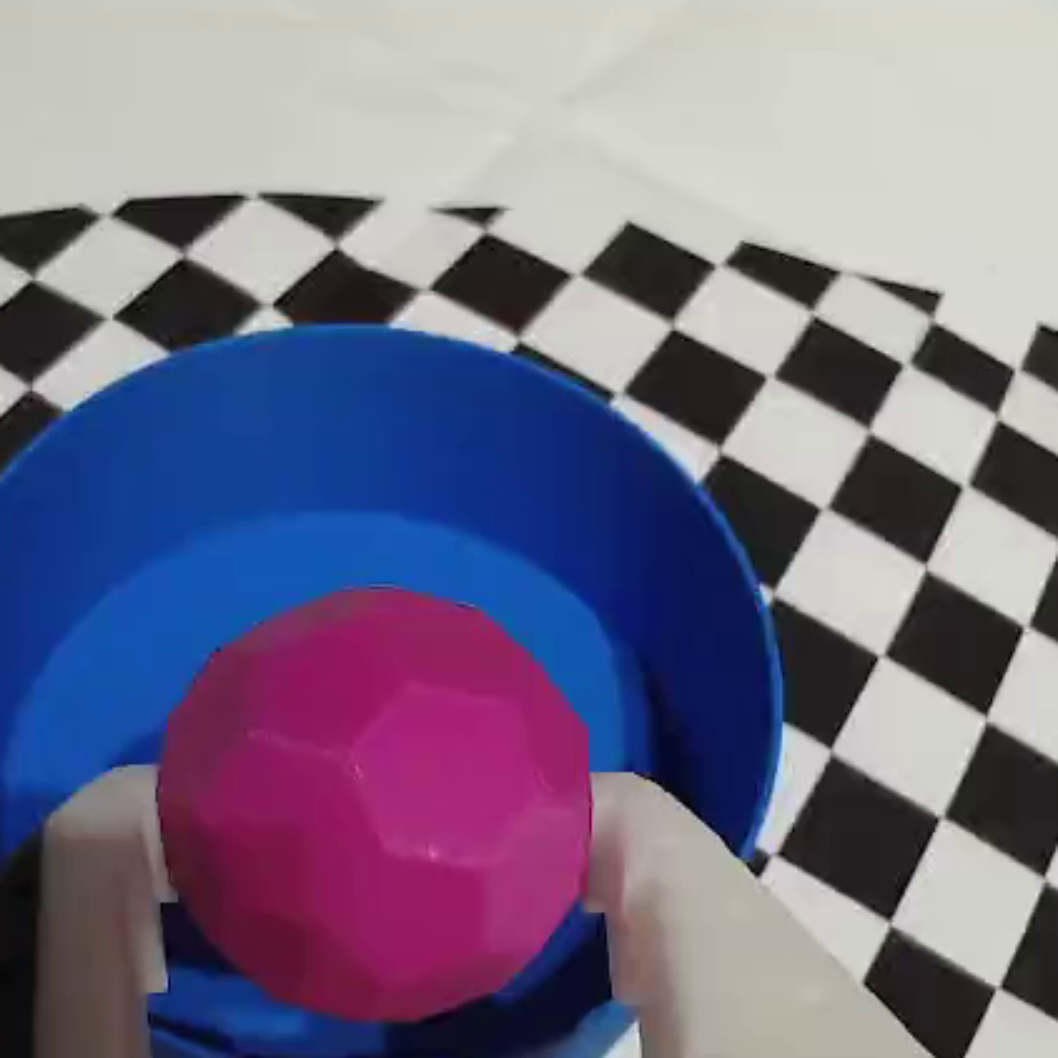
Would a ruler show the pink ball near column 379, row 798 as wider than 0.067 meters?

no

